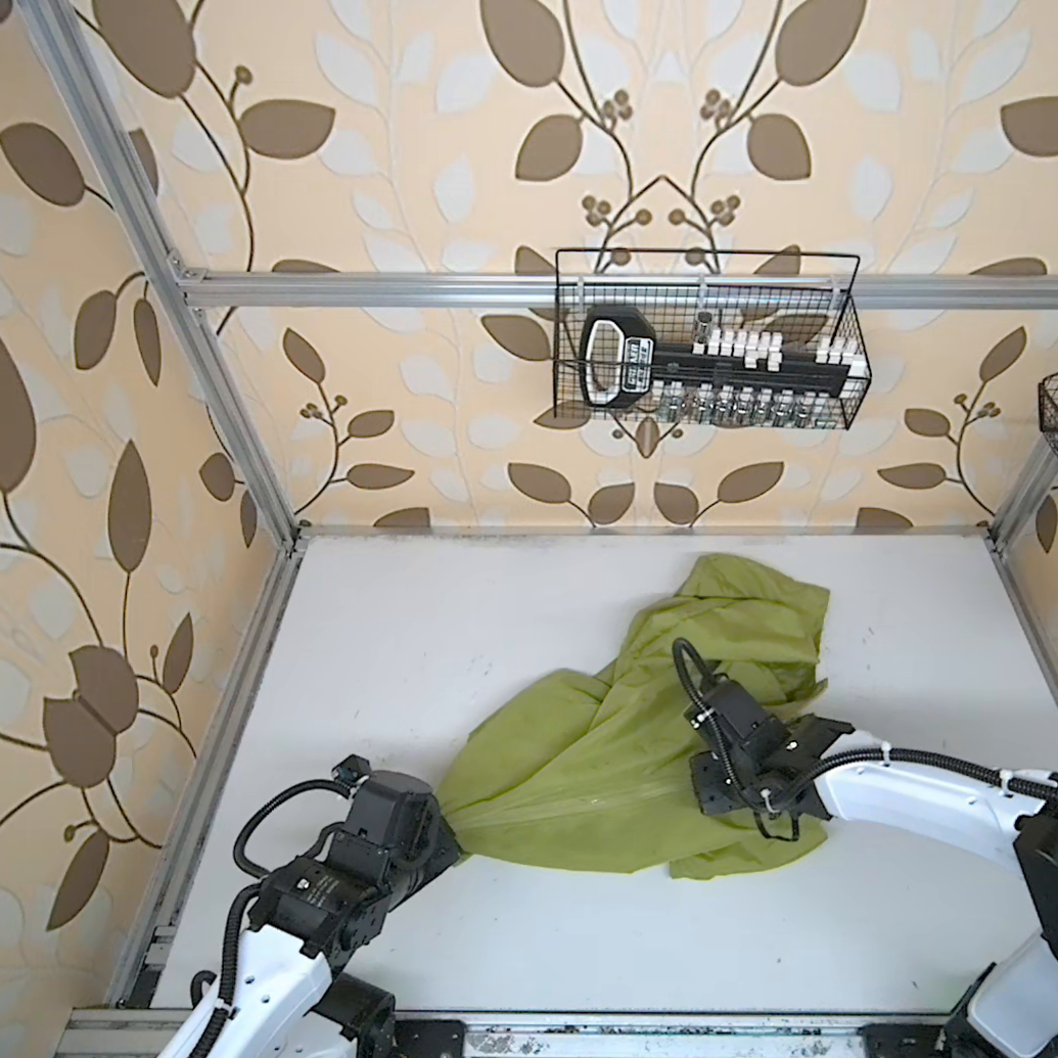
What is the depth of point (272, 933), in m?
0.538
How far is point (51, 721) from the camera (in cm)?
74.6
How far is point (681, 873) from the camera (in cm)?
86.8
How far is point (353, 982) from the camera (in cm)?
68.9
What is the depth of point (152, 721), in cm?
92.1
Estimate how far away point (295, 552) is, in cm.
124.5
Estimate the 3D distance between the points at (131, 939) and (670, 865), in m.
0.636
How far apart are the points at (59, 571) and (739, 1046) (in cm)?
84.5
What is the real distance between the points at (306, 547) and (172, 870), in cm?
51.7
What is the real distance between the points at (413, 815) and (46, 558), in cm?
46.2
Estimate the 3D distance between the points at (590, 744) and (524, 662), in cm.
21.6
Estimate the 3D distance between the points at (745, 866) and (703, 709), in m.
0.256
